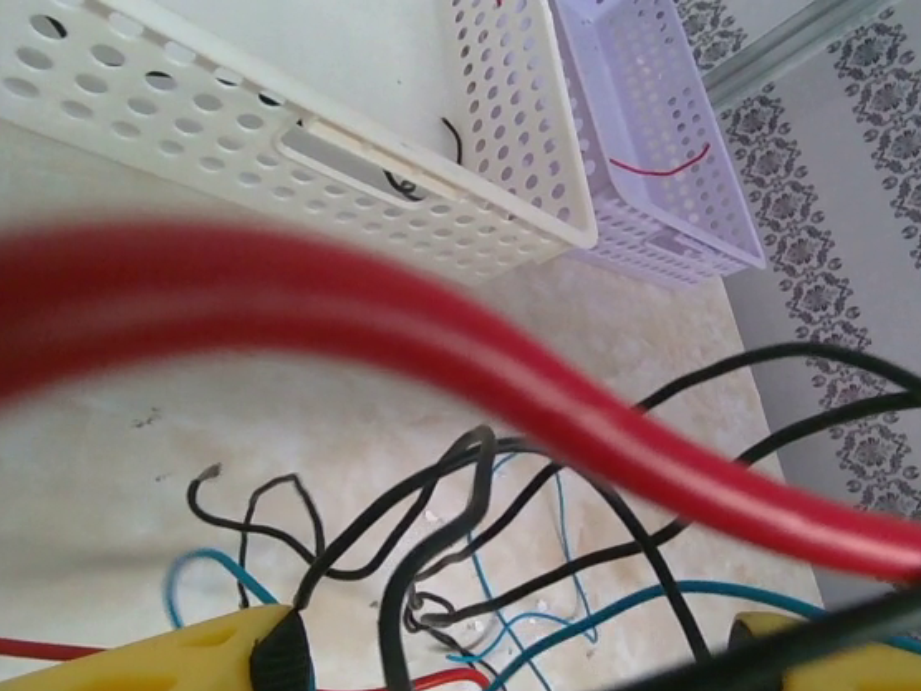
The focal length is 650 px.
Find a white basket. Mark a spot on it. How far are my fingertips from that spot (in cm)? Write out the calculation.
Where the fingertips would meet: pixel (516, 641), depth ≈ 9.4 cm
White basket: pixel (277, 106), depth ≈ 21.3 cm
Ahead = object depth - fingertip depth = 21.3 - 9.4 = 11.9 cm
Right of the fingertips ≈ -7.8 cm
Down from the fingertips ≈ -13.2 cm
Total distance = √(ahead² + right² + down²) = √(11.9² + (-7.8)² + (-13.2)²) = 19.4 cm
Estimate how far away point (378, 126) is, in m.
0.230
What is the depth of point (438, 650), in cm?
27.7
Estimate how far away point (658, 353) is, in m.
0.535
